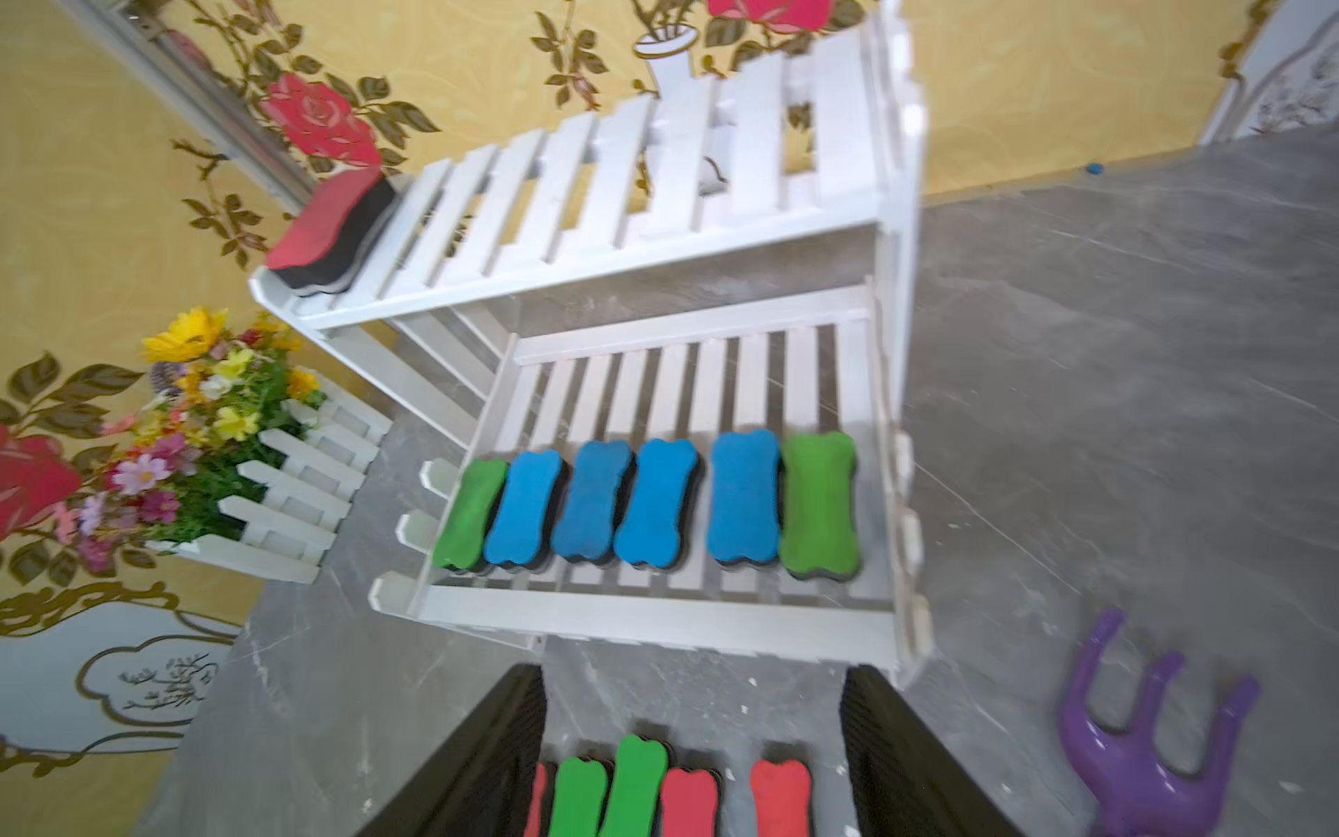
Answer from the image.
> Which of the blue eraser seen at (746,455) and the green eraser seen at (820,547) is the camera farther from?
The blue eraser is more distant.
